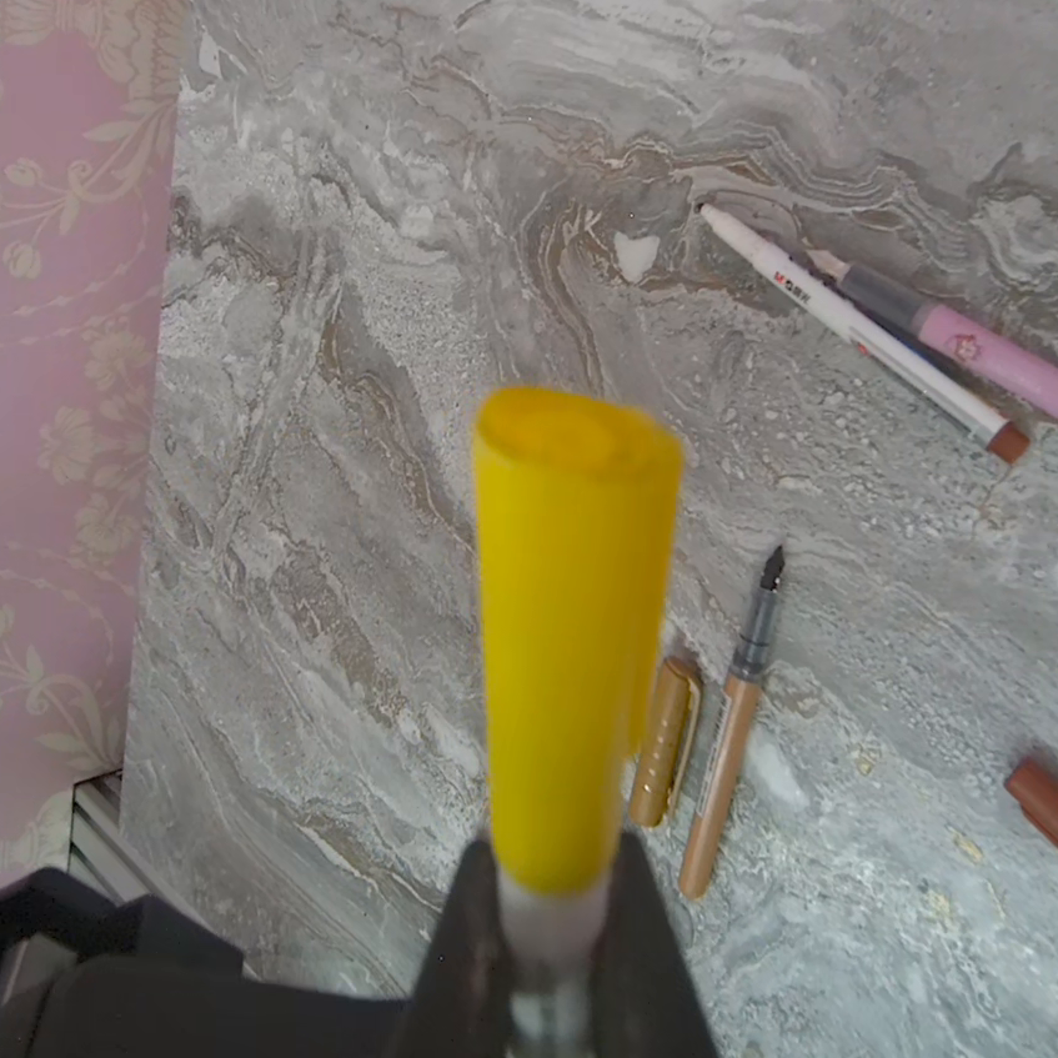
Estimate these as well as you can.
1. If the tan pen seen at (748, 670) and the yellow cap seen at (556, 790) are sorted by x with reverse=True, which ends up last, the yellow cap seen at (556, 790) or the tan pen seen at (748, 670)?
the yellow cap
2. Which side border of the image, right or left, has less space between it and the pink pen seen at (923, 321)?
right
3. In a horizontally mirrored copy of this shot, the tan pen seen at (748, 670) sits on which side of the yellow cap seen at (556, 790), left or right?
left
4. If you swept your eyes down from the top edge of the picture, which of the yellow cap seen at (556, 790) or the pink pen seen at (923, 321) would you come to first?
the pink pen
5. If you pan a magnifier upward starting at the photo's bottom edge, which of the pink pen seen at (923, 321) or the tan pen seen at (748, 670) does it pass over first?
the tan pen
